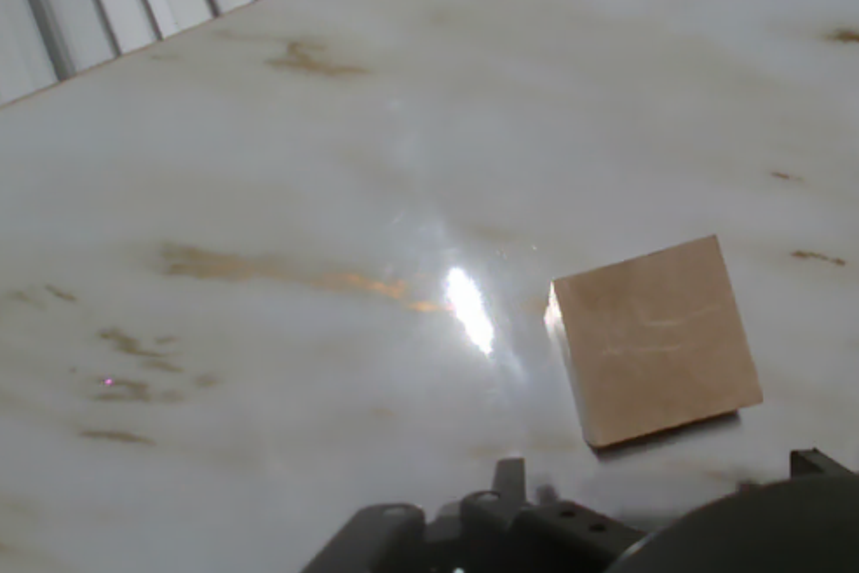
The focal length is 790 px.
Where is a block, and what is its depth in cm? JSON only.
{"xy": [661, 368], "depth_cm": 26.2}
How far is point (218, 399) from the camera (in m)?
0.322
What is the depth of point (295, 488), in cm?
31.6
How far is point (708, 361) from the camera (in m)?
0.262
